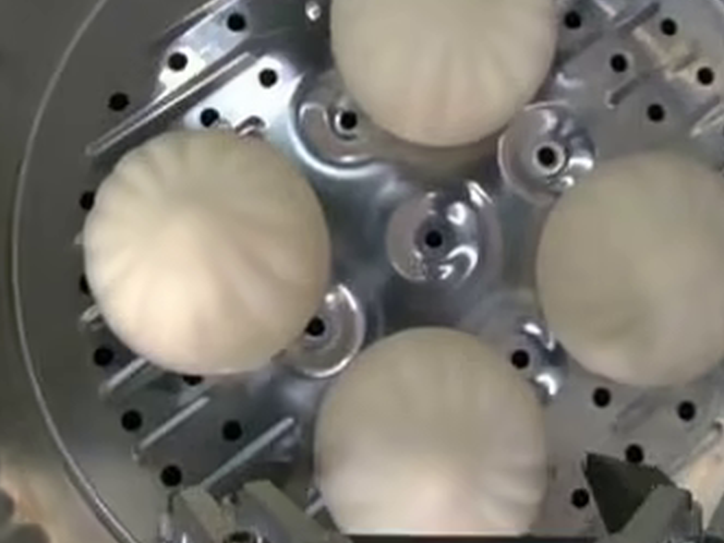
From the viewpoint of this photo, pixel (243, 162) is 21.5 cm away.
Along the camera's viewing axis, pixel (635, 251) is 20.4 cm out.
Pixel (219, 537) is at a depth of 14.7 cm.
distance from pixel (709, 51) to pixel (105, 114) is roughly 21.9 cm
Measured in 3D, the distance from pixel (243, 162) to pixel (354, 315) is 6.9 cm.
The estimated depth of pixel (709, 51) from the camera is 25.6 cm.
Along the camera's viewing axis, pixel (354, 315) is 25.3 cm out.
